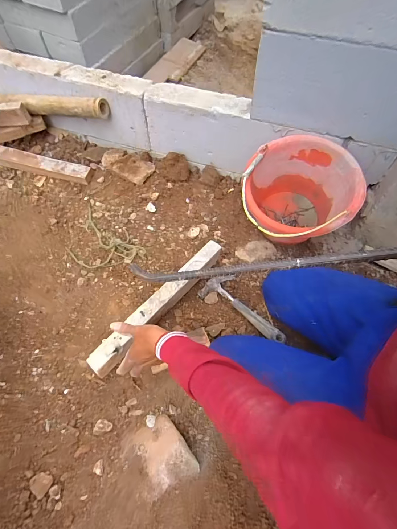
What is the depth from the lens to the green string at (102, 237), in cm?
83.3
